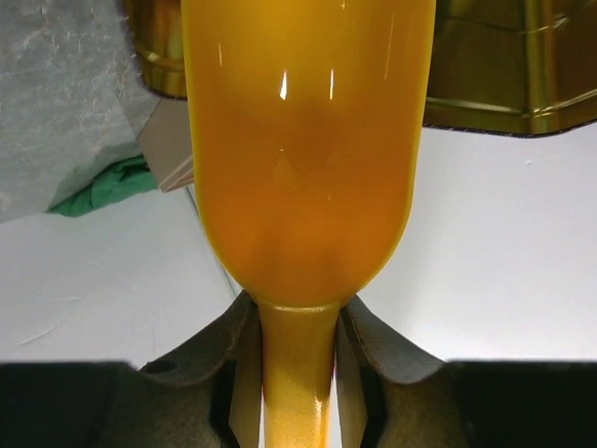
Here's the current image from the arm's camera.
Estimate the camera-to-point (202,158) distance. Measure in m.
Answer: ~0.096 meters
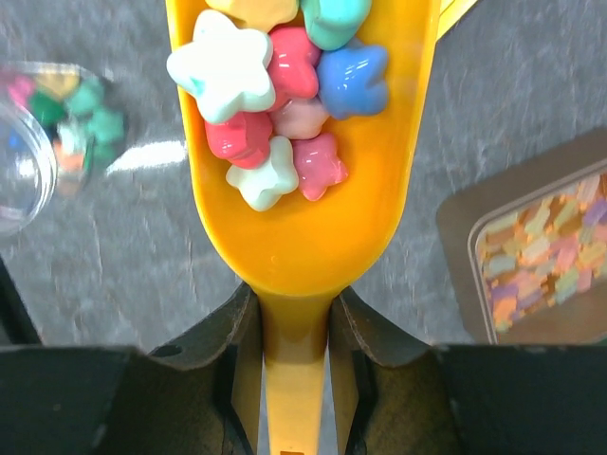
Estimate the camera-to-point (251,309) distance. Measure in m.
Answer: ~0.106 meters
